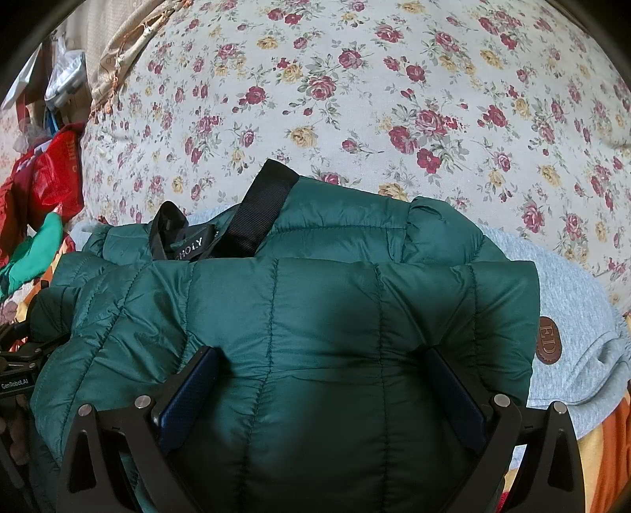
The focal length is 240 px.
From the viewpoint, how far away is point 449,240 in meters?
0.126

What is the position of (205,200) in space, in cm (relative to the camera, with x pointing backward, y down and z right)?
(-24.9, -9.1, -12.9)

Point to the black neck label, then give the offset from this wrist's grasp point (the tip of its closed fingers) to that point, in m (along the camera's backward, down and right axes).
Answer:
(191,246), offset (-0.059, -0.065, -0.109)

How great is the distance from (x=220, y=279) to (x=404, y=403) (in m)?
0.103

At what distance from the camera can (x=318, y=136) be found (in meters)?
0.204

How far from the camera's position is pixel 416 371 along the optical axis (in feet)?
0.324

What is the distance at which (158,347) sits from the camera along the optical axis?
11.0cm

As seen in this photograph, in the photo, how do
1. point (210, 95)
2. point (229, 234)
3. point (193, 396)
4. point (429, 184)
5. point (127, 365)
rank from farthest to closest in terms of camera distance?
point (210, 95) → point (429, 184) → point (229, 234) → point (127, 365) → point (193, 396)

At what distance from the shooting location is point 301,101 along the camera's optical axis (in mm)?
199

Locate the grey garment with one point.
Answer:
[572, 299]

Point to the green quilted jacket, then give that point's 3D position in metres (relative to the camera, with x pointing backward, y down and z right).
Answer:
(323, 315), at (-0.100, 0.015, 0.002)

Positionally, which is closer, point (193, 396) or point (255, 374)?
point (193, 396)

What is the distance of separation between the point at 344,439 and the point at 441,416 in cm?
4.1

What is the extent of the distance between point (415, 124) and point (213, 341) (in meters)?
0.231

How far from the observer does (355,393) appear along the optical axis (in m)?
0.091

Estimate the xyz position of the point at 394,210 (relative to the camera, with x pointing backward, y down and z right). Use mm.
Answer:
(-142, -43, 47)

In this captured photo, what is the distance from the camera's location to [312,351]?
0.326 feet

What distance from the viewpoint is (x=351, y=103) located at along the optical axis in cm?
18.7

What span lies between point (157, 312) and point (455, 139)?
267 mm

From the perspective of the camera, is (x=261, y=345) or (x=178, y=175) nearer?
(x=261, y=345)
